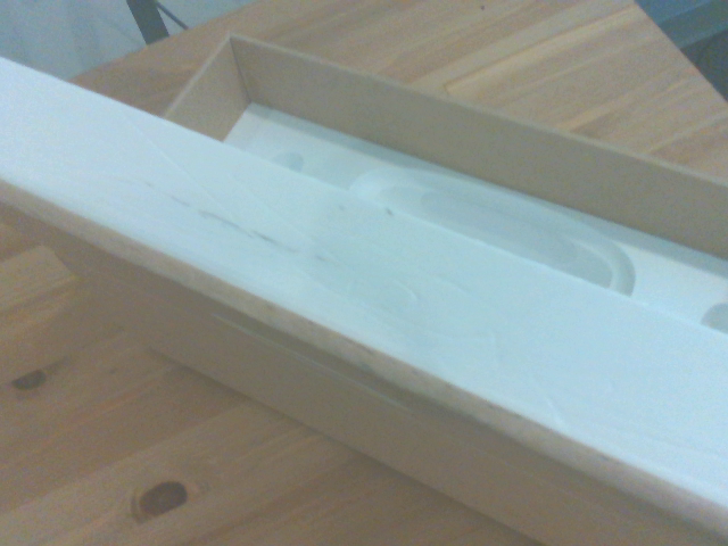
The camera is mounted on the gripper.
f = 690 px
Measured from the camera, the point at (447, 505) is 16.8 inches away.
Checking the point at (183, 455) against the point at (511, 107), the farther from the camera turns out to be the point at (511, 107).
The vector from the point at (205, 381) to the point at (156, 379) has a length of 1.4 inches.
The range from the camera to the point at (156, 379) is 19.3 inches.
